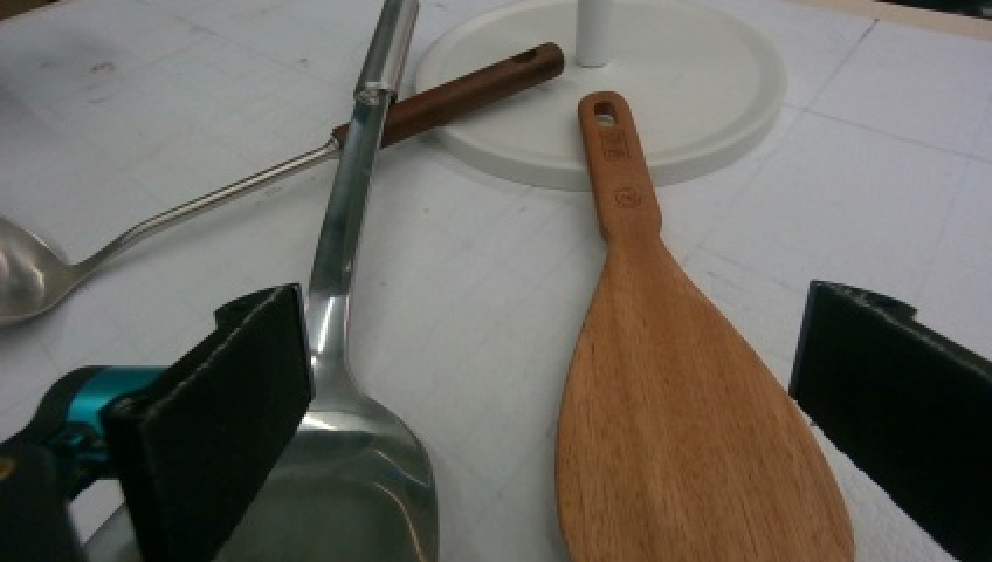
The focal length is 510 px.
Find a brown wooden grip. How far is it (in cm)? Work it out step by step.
Location: (628, 211)
Edges: (591, 172), (644, 161)
Span in pixels = √((644 − 591)² + (172 − 161)²) = 54 px
Real span ≈ 2.3 cm
Distance = focal length × real span / span in pixels = 510 × 2.3 / 54 = 21.7 cm
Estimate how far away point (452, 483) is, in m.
0.153
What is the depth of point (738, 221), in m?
0.215
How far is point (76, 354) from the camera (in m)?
0.197
